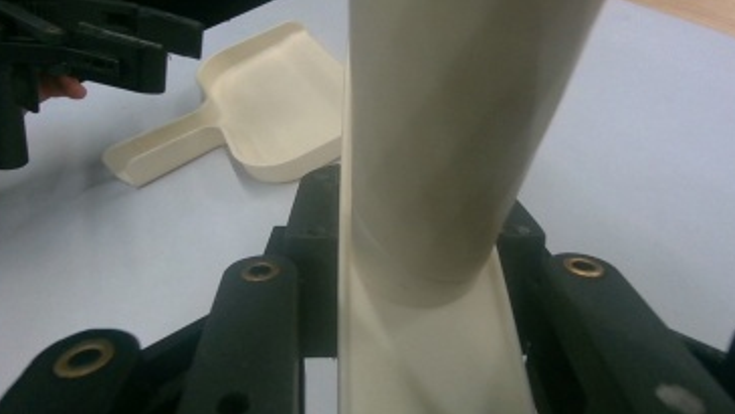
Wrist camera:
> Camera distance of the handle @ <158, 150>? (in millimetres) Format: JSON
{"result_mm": 289}
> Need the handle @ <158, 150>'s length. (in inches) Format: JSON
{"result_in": 3.2}
